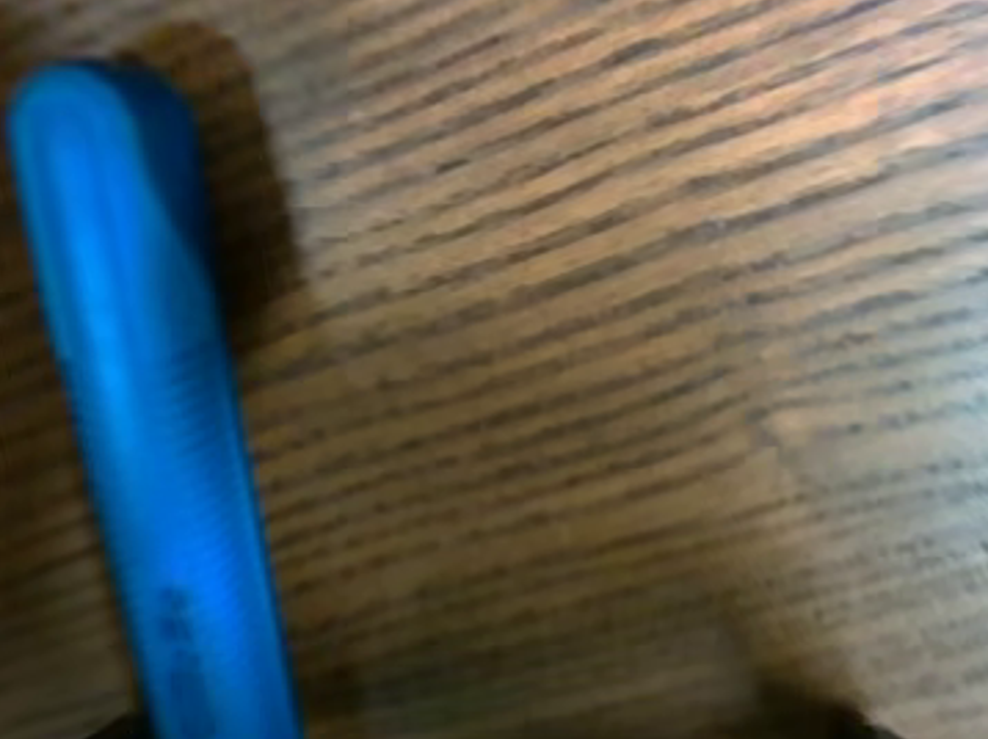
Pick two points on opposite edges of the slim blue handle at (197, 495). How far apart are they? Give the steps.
Physical span ≈ 1.2 cm
Endpoints: (100, 513), (252, 485)
Span in the image = √((252 - 100)² + (513 - 485)²) = 155 px
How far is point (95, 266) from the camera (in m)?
0.06
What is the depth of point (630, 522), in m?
0.08
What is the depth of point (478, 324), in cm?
7.6
